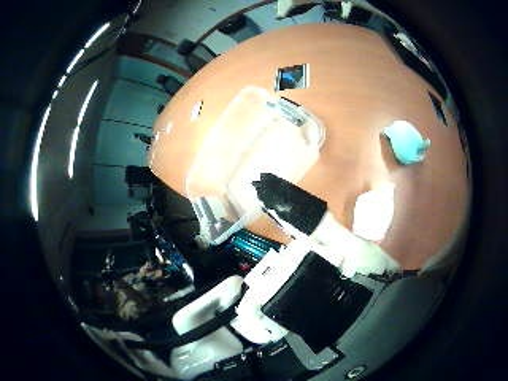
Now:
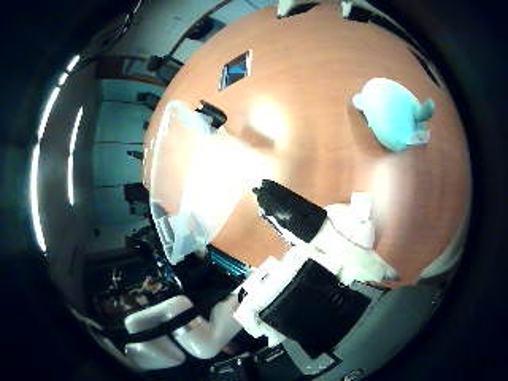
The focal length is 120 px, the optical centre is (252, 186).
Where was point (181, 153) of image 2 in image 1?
[235, 138]
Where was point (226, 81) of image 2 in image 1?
[280, 85]
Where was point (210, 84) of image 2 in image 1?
[261, 83]
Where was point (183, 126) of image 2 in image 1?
[247, 114]
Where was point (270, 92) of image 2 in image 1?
[327, 108]
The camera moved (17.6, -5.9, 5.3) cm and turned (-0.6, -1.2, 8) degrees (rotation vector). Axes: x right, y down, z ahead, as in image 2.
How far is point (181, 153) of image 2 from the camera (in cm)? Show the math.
In image 1: (235, 138)
Lens distortion: too large to triangulate
Depth ≈ 38.7 cm
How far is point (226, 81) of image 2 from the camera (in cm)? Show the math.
In image 1: (280, 85)
Lens distortion: too large to triangulate
Depth ≈ 36.3 cm
